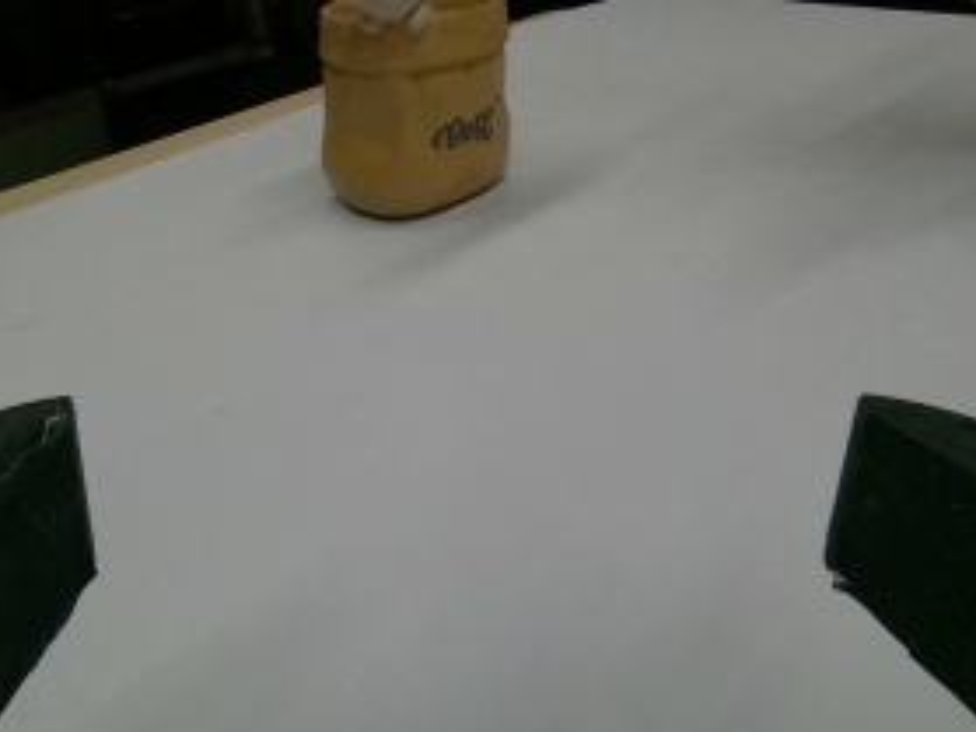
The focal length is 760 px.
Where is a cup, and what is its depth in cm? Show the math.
Pixel: (418, 106)
Edge pixels: (327, 110), (505, 110)
Size in the image = 505 - 327 = 178 px
Actual size: about 7.5 cm
Distance from the camera = focal length * actual size / size in the image = 760 * 7.5 / 178 = 32.0 cm
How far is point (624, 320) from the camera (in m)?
0.252
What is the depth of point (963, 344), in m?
0.226
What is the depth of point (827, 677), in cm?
14.8
